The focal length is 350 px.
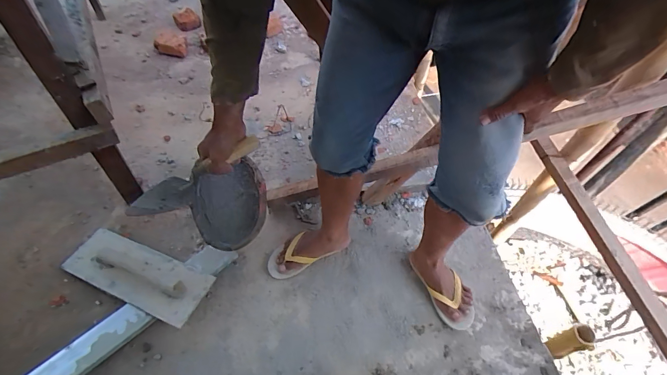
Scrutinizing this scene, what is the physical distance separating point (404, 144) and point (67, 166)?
1196mm

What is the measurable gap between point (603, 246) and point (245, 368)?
955 mm

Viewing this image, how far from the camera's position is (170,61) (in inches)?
62.04

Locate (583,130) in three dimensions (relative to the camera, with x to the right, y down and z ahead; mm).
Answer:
(716, -163, 1007)

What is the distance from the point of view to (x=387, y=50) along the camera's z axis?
0.579 meters

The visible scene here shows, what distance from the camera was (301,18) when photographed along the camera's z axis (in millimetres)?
766

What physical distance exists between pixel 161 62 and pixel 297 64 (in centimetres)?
60.5

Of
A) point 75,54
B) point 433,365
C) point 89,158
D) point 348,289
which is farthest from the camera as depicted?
point 89,158

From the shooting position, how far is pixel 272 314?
37.77 inches

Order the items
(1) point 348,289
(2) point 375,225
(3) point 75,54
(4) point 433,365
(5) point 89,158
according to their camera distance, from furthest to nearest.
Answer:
1. (5) point 89,158
2. (2) point 375,225
3. (1) point 348,289
4. (4) point 433,365
5. (3) point 75,54

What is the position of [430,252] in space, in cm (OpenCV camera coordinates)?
(25.2, 16.9, 91.1)

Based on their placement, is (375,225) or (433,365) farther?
(375,225)

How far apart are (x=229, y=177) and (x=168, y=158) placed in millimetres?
462

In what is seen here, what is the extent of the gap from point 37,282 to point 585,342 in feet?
5.312

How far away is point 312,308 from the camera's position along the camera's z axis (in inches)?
38.23

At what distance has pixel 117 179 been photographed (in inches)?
40.06

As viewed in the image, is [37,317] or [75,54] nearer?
[75,54]

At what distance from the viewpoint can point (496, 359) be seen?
91.7 cm

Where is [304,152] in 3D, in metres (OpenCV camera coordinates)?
(-0.109, -0.130, 1.306)

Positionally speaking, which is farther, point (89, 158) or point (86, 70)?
point (89, 158)

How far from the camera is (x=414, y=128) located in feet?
4.573

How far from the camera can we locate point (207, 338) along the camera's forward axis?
36.14 inches

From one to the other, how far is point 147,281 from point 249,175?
39.1cm
